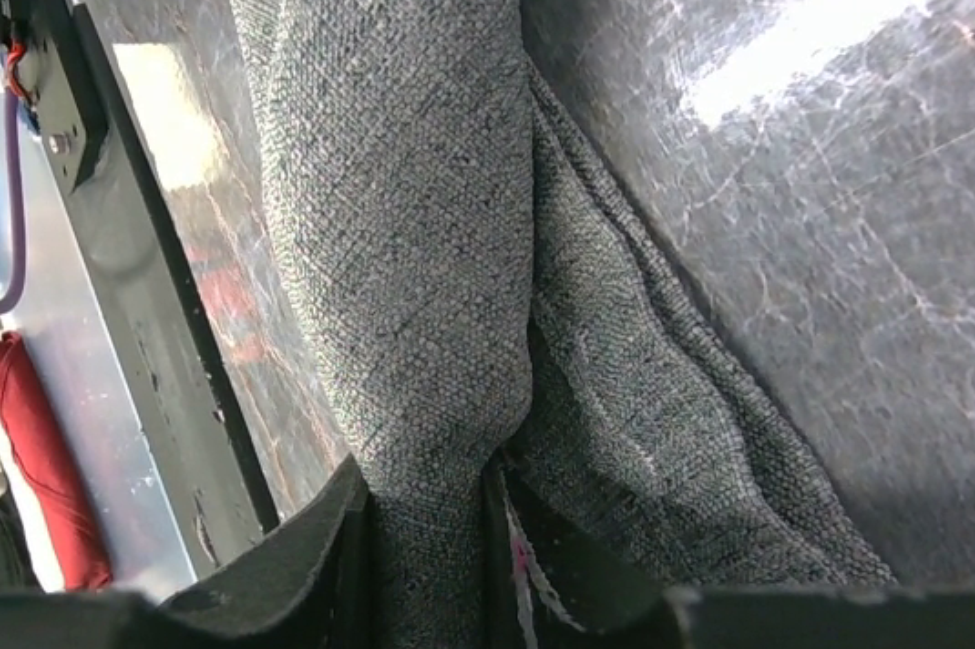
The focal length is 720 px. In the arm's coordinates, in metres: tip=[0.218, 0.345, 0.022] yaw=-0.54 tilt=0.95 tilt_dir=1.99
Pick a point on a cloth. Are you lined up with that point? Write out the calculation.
Cloth: pixel (487, 299)
Going straight down, the gripper lands at: (479, 443)
Gap right in the image ≈ 0.023 m
Gap up in the image ≈ 0.042 m
Image right, in the arm's axes = (cos(yaw), sin(yaw)) = (cos(-0.54), sin(-0.54)) = (0.858, -0.514)
Image up, in the arm's axes = (-sin(yaw), cos(yaw)) = (0.514, 0.858)
Move = gap right × image right + gap up × image up = 0.023 × (0.858, -0.514) + 0.042 × (0.514, 0.858) = (0.041, 0.024) m
Goal = tip + move = (0.218, 0.345) + (0.041, 0.024) = (0.259, 0.369) m
Length of the move = √(0.041² + 0.024²) = 0.048 m
Lined up (within 0.02 m)? 0.048 ≥ 0.02, so no
